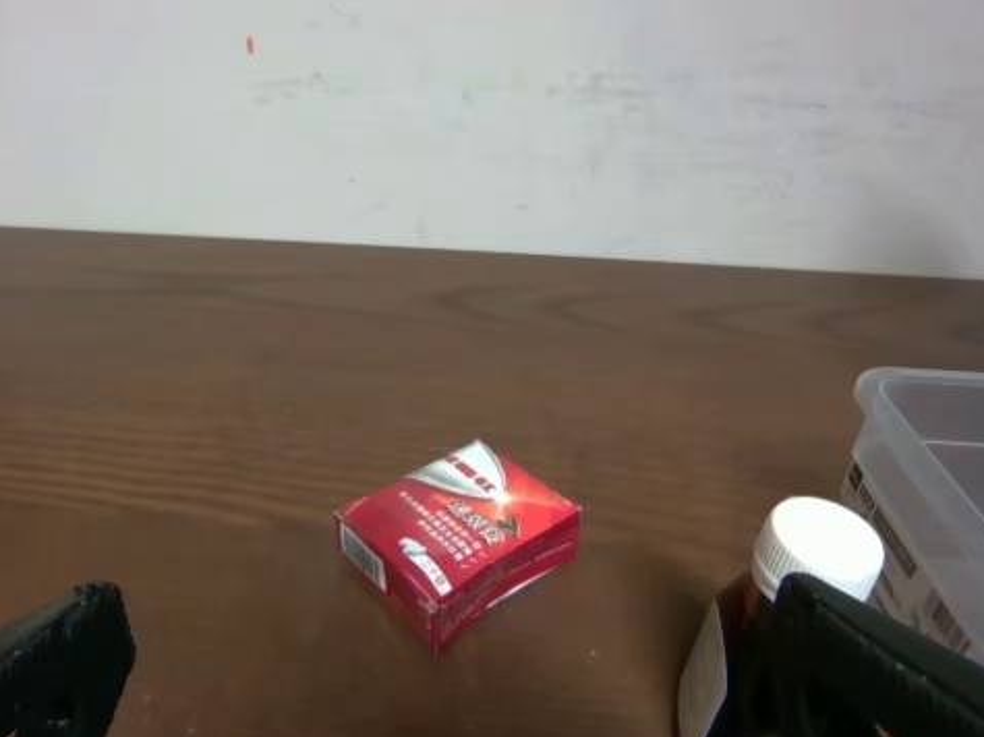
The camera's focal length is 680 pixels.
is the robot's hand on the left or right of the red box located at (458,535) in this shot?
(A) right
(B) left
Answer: B
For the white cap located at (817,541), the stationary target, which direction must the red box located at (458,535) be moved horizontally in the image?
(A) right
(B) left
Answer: A
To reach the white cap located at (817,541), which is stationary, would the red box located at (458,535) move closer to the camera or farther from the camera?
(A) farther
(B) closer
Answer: B
